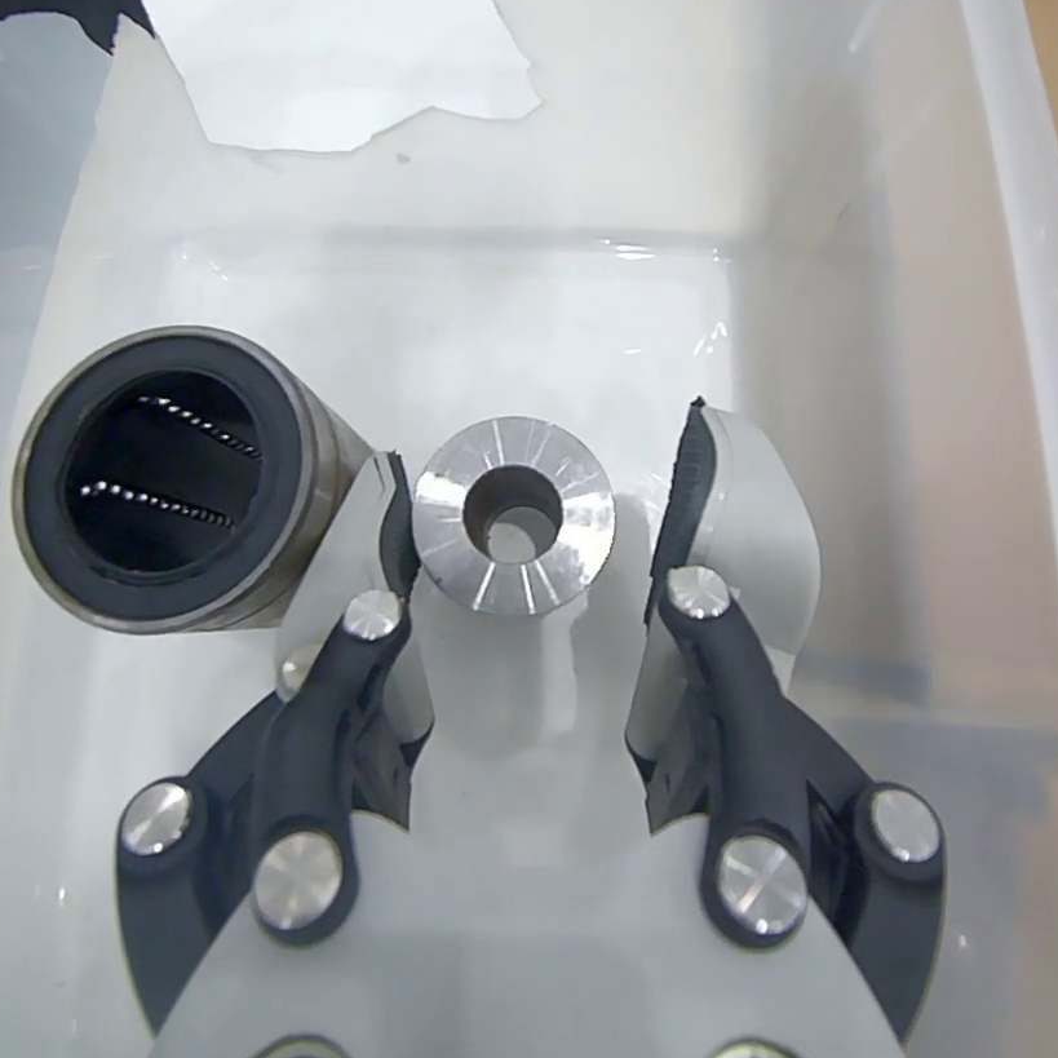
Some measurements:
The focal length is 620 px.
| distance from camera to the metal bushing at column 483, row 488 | 122 mm |
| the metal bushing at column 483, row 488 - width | 37 mm |
